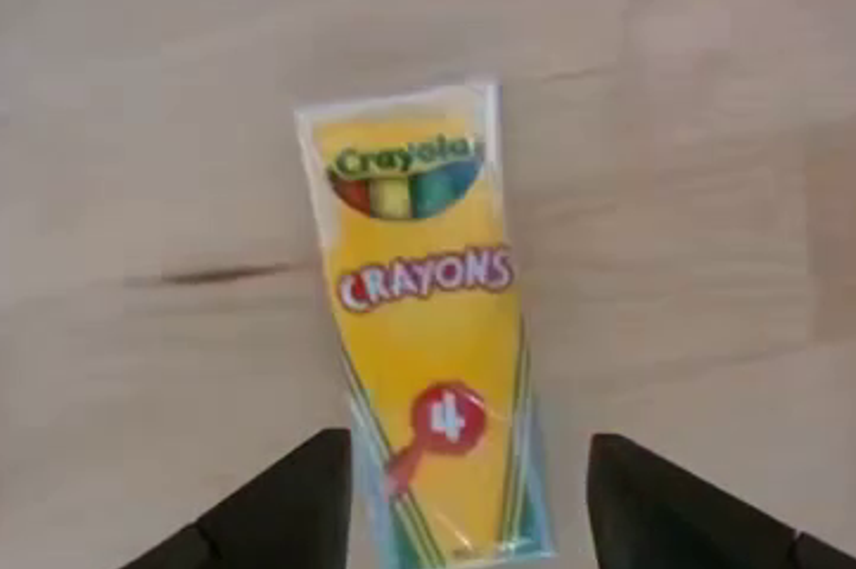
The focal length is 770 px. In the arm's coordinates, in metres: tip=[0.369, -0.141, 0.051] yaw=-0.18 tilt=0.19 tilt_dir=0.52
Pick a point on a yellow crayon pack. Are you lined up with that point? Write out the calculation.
Yellow crayon pack: at (425, 335)
Going straight down, the gripper lands at: (420, 384)
Gap right in the image ≈ 0.001 m
Gap up in the image ≈ 0.009 m
Image right, in the arm's axes = (cos(yaw), sin(yaw)) = (cos(-0.18), sin(-0.18)) = (0.984, -0.179)
Image up, in the arm's axes = (-sin(yaw), cos(yaw)) = (0.179, 0.984)
Move = gap right * image right + gap up * image up = 0.001 * (0.984, -0.179) + 0.009 * (0.179, 0.984) = (0.003, 0.009) m
New position = tip + move = (0.369, -0.141) + (0.003, 0.009) = (0.372, -0.132) m
Distance to move = sqrt(0.003^2 + 0.009^2) = 0.009 m
Lined up (within 0.02 m)? 0.009 < 0.02, so yes
